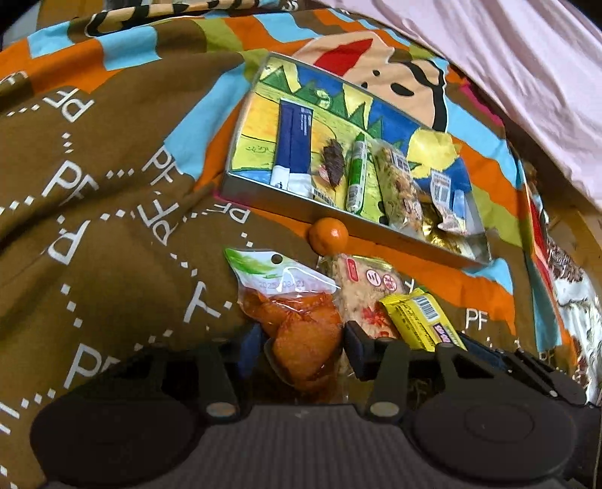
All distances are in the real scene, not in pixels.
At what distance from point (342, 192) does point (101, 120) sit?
238 mm

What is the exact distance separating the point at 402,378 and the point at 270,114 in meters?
0.31

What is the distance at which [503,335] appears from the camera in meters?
0.27

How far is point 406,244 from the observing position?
10.76 inches

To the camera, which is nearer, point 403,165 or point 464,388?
point 464,388

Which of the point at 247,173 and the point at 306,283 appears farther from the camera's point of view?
the point at 247,173

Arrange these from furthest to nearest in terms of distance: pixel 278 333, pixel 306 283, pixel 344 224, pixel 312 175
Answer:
pixel 312 175
pixel 344 224
pixel 306 283
pixel 278 333

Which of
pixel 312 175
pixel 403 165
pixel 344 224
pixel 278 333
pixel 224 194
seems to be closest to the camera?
pixel 278 333

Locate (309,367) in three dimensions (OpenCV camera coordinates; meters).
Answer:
(0.003, 0.051, 0.127)

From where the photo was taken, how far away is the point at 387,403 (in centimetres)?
6.2

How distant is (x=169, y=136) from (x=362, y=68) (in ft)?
1.19

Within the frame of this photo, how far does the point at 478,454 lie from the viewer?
0.04 metres

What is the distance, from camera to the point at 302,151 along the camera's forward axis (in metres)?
0.28

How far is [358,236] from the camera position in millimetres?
264

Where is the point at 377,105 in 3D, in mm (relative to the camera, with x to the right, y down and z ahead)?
(115, -242, 376)

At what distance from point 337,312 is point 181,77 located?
9.08 inches

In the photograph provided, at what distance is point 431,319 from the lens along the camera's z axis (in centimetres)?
19.1

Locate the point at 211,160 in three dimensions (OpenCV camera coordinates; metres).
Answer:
(-0.078, -0.086, 0.216)

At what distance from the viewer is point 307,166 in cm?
27.0

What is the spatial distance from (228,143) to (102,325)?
0.19 meters

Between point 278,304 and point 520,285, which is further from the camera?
point 520,285

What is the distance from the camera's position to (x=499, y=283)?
12.83 inches

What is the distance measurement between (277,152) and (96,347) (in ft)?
0.76
